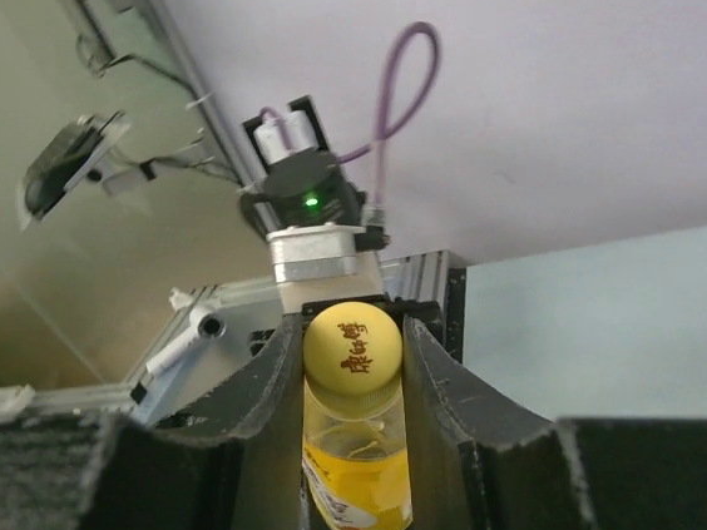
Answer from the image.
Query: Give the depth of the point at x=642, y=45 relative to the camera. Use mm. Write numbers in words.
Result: Six hundred twenty millimetres
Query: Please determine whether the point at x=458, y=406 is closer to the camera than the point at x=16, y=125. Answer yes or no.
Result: Yes
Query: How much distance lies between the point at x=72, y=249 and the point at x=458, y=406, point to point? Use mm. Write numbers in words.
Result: One thousand three hundred seventy-four millimetres
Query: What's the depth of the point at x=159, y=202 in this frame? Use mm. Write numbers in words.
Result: One thousand thirty millimetres
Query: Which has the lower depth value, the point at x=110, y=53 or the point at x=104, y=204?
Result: The point at x=110, y=53
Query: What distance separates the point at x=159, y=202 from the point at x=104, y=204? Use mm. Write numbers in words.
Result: One hundred sixty-one millimetres
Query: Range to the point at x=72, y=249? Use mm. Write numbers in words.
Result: One thousand two hundred forty-three millimetres
